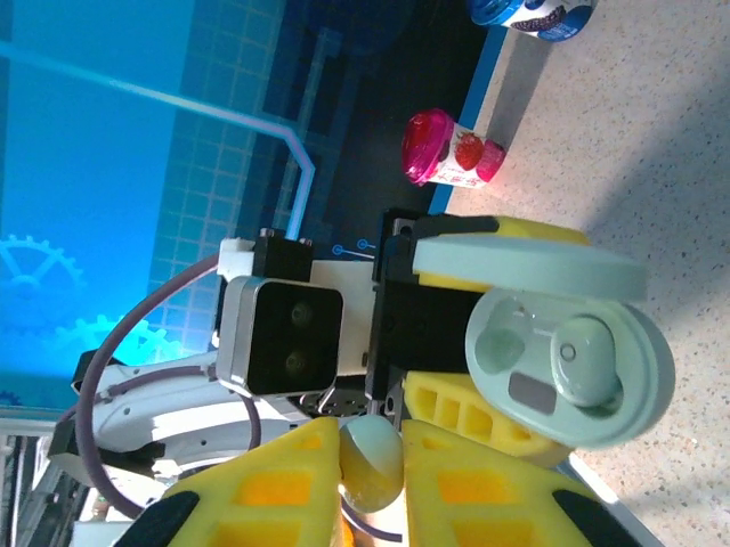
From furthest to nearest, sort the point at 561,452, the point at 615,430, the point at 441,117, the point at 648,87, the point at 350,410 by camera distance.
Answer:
the point at 441,117 → the point at 648,87 → the point at 350,410 → the point at 561,452 → the point at 615,430

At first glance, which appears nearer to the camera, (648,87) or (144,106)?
(648,87)

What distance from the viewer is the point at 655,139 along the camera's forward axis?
14.77 inches

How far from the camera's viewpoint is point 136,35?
1.860ft

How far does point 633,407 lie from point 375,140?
648 mm

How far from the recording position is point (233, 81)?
24.27 inches

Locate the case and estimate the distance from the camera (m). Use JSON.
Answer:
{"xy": [570, 359], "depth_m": 0.110}

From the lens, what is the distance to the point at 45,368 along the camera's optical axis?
681 mm

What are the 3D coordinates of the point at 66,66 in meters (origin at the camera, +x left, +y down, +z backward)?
(0.379, -0.268, -0.558)

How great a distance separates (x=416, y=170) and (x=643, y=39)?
0.26 m

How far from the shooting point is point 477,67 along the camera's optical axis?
0.70m

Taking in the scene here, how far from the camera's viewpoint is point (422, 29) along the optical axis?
0.66 meters

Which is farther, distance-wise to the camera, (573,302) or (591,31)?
(591,31)

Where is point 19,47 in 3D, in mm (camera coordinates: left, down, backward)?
(422, -281, -539)

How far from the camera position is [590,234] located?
1.380ft

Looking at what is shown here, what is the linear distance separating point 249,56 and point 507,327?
0.61 meters

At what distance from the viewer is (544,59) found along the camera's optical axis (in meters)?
0.53

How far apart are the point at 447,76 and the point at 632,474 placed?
0.59m
